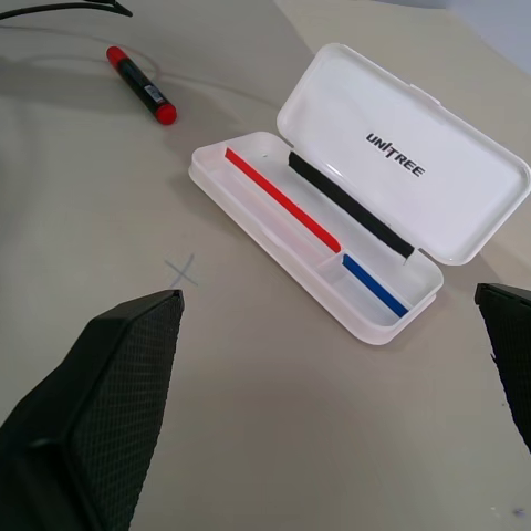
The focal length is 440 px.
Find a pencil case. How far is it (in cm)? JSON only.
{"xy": [384, 188], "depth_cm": 29.1}
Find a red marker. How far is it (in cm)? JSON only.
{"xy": [138, 82], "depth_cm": 37.5}
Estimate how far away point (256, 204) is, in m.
0.322
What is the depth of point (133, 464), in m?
0.071
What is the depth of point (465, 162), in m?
0.264
